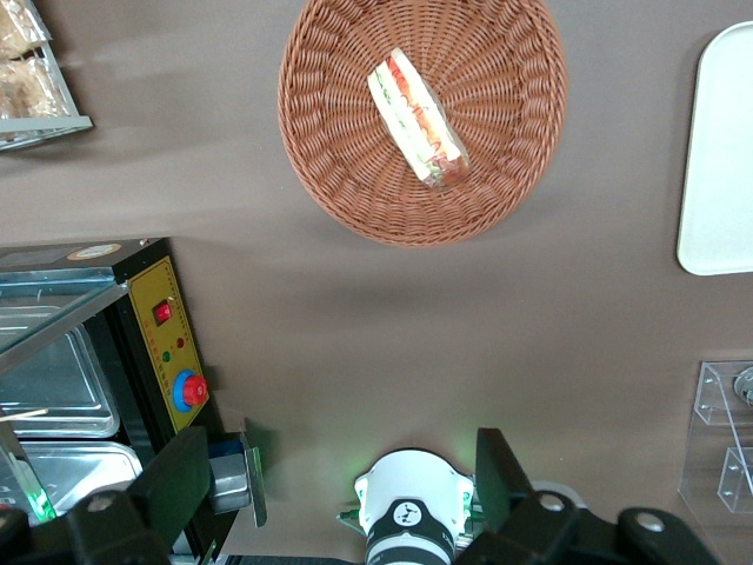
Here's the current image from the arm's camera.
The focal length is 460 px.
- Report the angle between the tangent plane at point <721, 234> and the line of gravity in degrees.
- 89°
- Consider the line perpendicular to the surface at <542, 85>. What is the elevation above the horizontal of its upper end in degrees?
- 24°
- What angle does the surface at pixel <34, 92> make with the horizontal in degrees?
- 20°
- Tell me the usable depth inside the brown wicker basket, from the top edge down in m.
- 0.046 meters
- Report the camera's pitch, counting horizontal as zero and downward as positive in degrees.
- 66°
